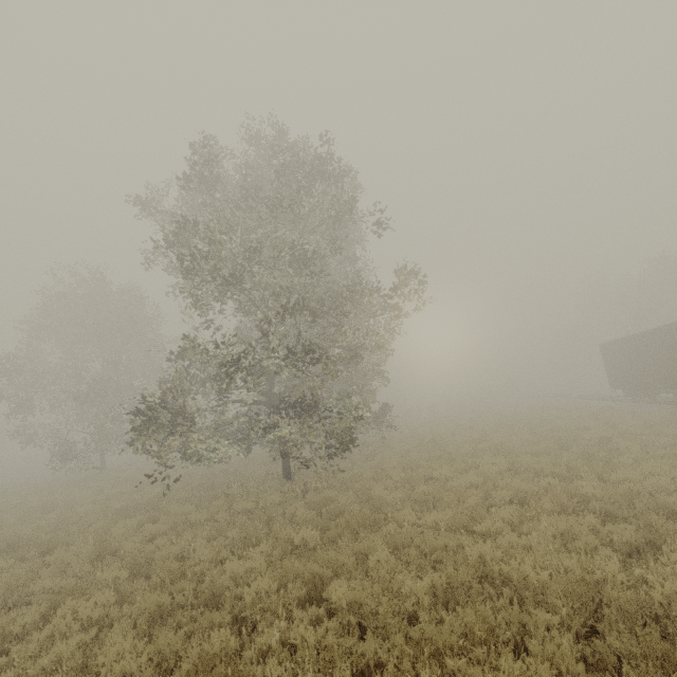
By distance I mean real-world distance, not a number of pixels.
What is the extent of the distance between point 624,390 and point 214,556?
102ft

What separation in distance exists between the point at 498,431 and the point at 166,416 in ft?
59.8

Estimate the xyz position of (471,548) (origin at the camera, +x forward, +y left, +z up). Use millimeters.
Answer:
(6488, -2545, -4025)

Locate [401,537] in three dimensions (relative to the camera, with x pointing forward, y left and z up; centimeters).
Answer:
(725, -135, -427)

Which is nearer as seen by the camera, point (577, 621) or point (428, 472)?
point (577, 621)

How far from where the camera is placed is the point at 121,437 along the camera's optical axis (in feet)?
83.0

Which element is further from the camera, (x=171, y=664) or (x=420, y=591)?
(x=420, y=591)

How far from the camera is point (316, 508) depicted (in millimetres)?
10406

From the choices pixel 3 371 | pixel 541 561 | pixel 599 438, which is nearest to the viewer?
pixel 541 561

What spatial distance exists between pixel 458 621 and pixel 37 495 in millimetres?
25119

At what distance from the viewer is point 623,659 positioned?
12.8ft

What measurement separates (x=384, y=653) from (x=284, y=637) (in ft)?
5.06

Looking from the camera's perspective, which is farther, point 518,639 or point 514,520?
point 514,520

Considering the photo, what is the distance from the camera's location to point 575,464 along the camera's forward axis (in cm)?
1108

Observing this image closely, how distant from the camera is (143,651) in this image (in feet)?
16.1

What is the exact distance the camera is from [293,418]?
12102mm

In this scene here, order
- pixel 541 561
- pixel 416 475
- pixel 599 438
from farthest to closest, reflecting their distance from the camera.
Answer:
pixel 599 438 > pixel 416 475 > pixel 541 561

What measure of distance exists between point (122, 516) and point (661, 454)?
61.8 ft

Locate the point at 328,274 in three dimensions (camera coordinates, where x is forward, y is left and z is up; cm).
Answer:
(1248, 37, 236)

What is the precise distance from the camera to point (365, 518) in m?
8.48
